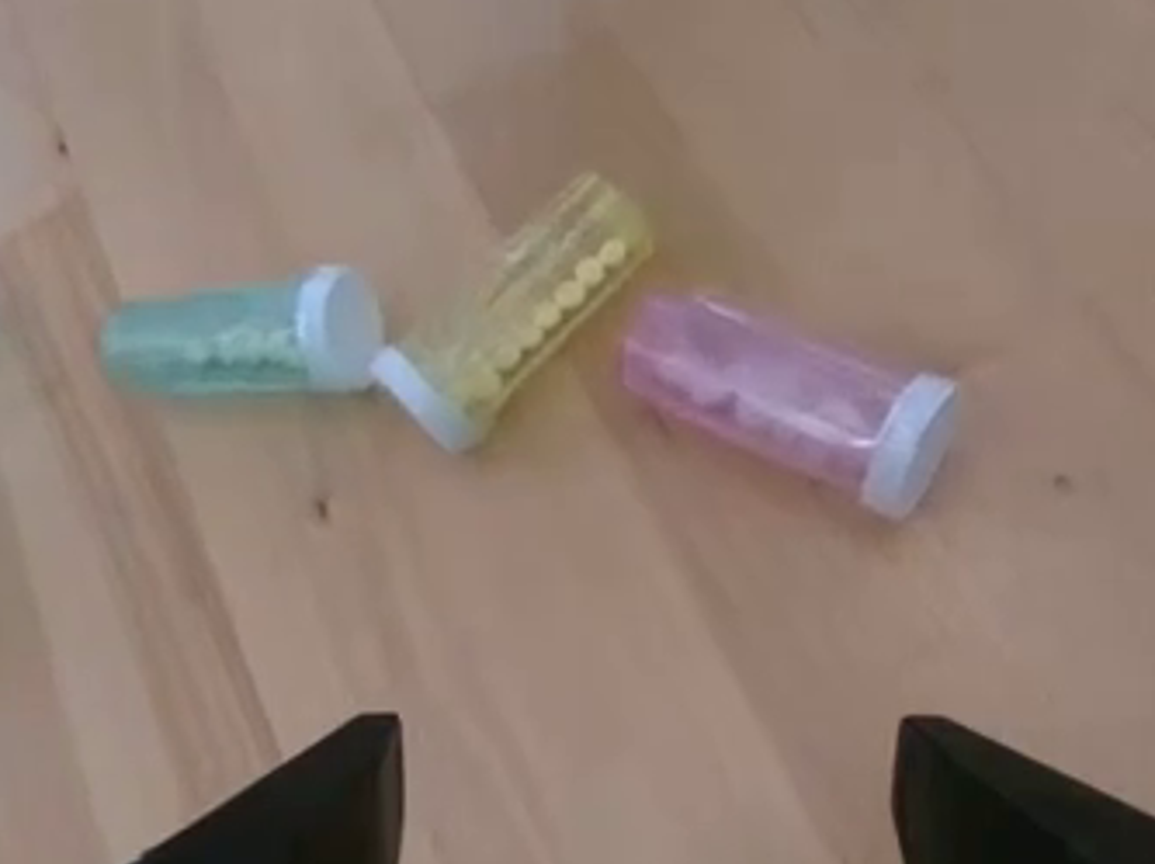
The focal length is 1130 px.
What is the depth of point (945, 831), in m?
0.096
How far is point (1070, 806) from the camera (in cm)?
8.6
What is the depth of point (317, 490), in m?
0.257
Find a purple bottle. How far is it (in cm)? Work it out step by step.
Pixel: (775, 383)
Edge pixels: (636, 316), (938, 458)
Size in pixels = √((938 − 636)² + (458 − 316)²) = 334 px
Physical size ≈ 6.6 cm
Distance = focal length × physical size / size in pixels = 1130 × 6.6 / 334 = 22.3 cm
